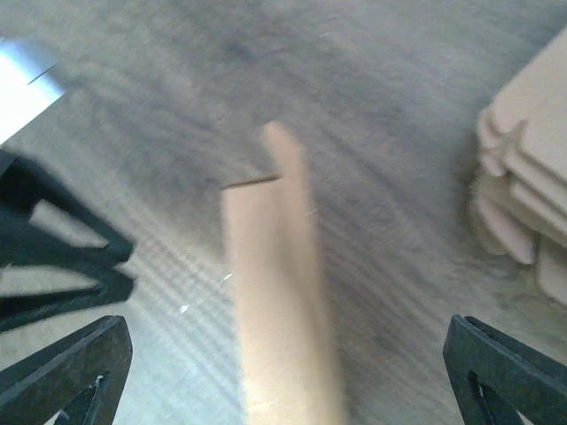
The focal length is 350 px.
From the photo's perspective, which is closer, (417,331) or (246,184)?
(246,184)

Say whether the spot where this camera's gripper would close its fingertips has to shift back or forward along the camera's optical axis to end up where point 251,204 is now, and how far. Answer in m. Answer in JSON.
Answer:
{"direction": "forward", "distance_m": 0.078}

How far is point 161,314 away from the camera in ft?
0.979

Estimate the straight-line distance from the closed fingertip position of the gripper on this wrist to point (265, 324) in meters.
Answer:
0.065

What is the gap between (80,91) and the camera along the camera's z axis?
1.216ft

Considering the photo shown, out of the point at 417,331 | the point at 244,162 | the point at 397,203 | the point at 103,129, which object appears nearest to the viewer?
the point at 417,331

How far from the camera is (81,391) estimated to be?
3.08 inches

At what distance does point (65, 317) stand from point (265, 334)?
0.800 feet

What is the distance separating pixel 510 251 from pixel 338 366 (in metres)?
0.153

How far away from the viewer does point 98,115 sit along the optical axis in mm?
360

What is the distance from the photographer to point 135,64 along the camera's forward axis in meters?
0.371

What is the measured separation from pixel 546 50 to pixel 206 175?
309 millimetres

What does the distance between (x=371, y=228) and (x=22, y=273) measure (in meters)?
0.326

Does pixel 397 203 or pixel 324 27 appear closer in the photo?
pixel 397 203

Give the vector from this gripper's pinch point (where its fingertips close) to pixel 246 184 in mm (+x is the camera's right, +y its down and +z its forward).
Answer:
(-19, -48, 78)

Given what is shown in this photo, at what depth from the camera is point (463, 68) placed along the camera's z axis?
12.83 inches

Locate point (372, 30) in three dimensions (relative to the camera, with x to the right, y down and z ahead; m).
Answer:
(0.092, -0.185, 0.348)

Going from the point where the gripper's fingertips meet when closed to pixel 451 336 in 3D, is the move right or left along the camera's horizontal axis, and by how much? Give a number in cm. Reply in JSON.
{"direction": "right", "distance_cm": 4.6}

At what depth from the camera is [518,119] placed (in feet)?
0.908

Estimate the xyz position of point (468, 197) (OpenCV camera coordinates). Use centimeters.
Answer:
(16.0, -1.3, 29.4)

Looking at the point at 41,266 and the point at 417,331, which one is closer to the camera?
the point at 41,266

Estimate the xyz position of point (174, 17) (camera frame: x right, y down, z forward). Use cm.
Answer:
(-12.0, -21.8, 38.2)

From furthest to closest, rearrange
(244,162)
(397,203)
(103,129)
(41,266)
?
(103,129)
(244,162)
(397,203)
(41,266)

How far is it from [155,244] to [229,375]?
13.1cm

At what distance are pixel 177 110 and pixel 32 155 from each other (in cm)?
16.1

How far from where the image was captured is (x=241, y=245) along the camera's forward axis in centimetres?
16.8

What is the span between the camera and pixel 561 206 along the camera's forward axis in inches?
9.82
